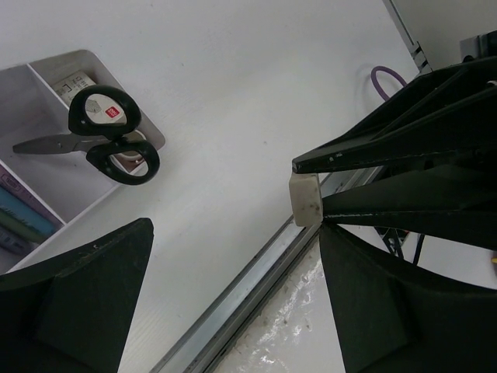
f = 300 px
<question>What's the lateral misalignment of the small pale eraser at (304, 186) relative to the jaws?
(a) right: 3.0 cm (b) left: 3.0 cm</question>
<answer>a</answer>
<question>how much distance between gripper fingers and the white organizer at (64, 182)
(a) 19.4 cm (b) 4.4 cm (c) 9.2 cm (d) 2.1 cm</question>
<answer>a</answer>
